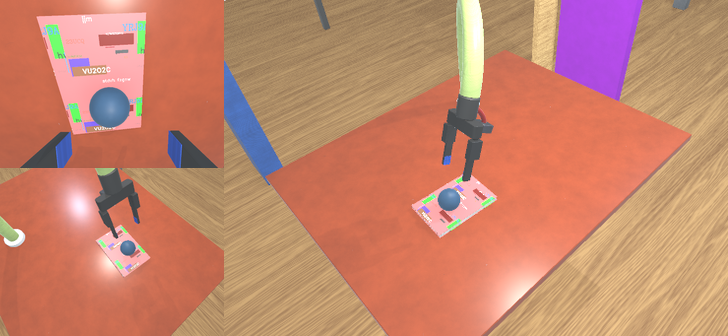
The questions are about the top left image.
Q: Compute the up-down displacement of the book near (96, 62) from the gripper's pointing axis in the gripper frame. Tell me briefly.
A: Nudge it 8.2 cm up.
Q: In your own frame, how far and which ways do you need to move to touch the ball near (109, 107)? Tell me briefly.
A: Go 1.6 cm left, 1.7 cm up and 7.1 cm forward.
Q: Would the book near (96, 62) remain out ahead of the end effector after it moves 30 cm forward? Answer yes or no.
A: No
